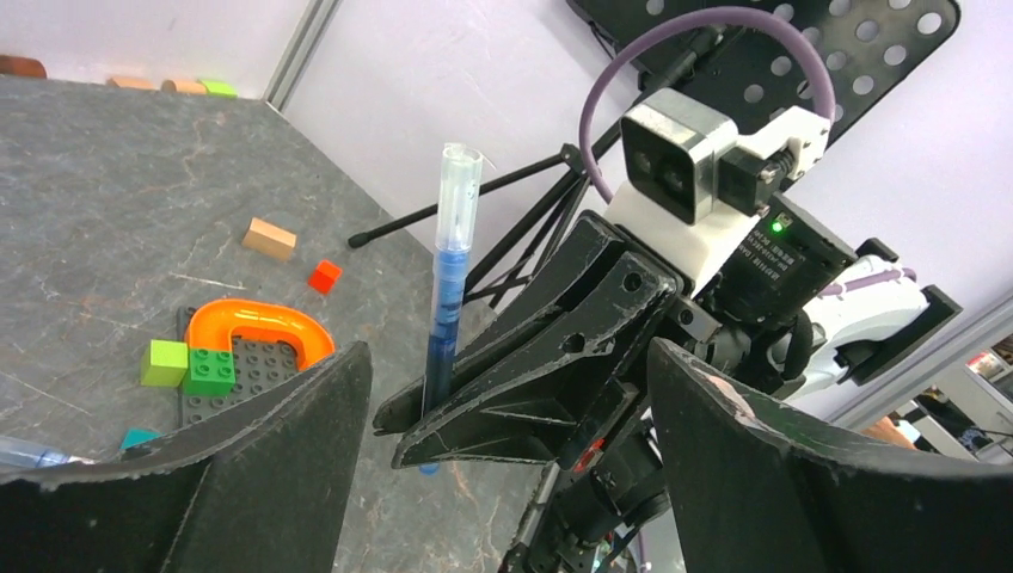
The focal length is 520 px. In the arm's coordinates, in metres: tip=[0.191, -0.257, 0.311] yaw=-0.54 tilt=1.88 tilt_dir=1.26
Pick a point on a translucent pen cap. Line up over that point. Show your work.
Translucent pen cap: pixel (462, 160)
Going straight down, the gripper lands: below the image
Gap right in the image ~ -0.040 m
Gap up in the image ~ 0.017 m
Image right, in the arm's axes = (cos(yaw), sin(yaw)) = (cos(-0.54), sin(-0.54)) = (0.858, -0.514)
Image up, in the arm's axes = (-sin(yaw), cos(yaw)) = (0.514, 0.858)
Move = gap right * image right + gap up * image up = -0.040 * (0.858, -0.514) + 0.017 * (0.514, 0.858) = (-0.026, 0.035) m
Target = tip + move = (0.191, -0.257) + (-0.026, 0.035) = (0.165, -0.222) m
Distance to move = sqrt((-0.026)**2 + 0.035**2) = 0.044 m
Lined up already (within 0.02 m)? 0.044 >= 0.02, so no
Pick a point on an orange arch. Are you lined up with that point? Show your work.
Orange arch: pixel (229, 316)
Going straight down, the gripper lands: below the image
Gap right in the image ~ -0.112 m
Gap up in the image ~ 0.261 m
Image right, in the arm's axes = (cos(yaw), sin(yaw)) = (cos(-0.54), sin(-0.54)) = (0.858, -0.514)
Image up, in the arm's axes = (-sin(yaw), cos(yaw)) = (0.514, 0.858)
Move = gap right * image right + gap up * image up = -0.112 * (0.858, -0.514) + 0.261 * (0.514, 0.858) = (0.038, 0.282) m
Target = tip + move = (0.191, -0.257) + (0.038, 0.282) = (0.229, 0.025) m
Distance to move = sqrt(0.038**2 + 0.282**2) = 0.285 m
Lined up (within 0.02 m)? 0.285 >= 0.02, so no
